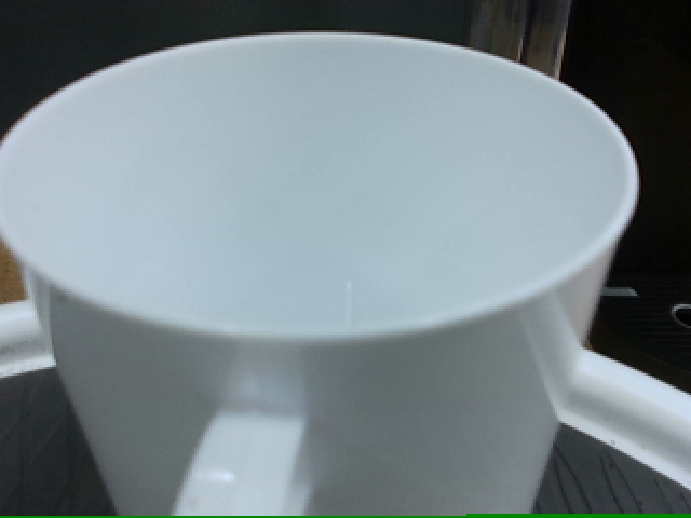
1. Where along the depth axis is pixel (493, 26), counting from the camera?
43.3 cm.
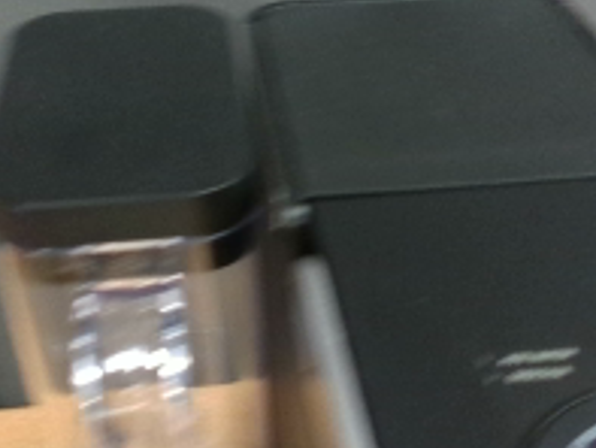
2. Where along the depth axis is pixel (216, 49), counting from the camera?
30.6 cm.
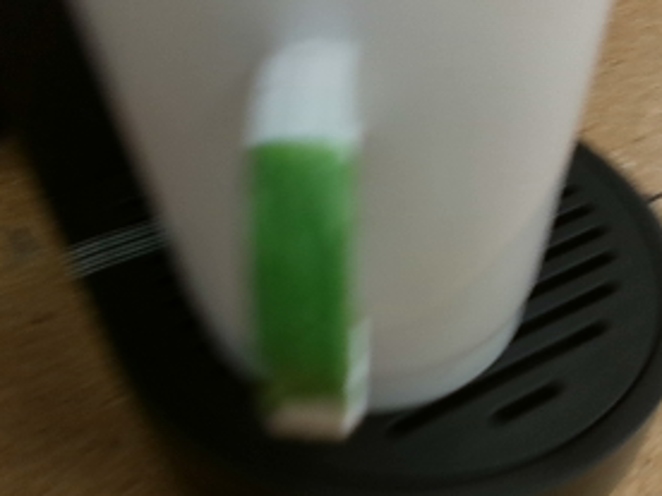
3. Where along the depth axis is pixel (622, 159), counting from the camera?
21.5 cm.
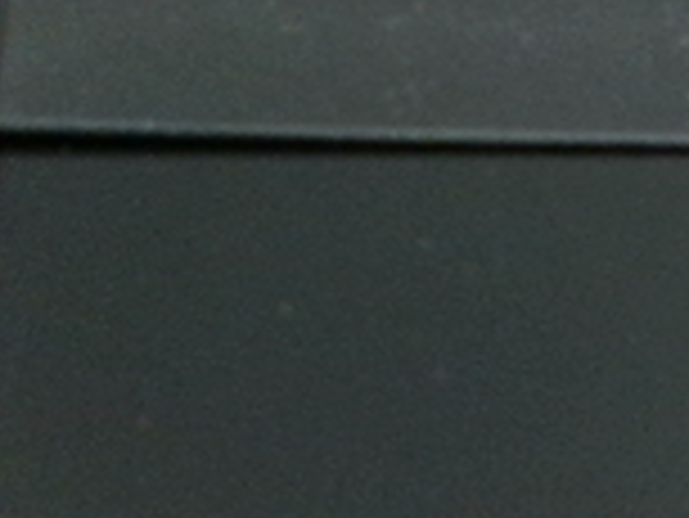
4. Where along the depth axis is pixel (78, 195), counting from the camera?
9.2 cm.
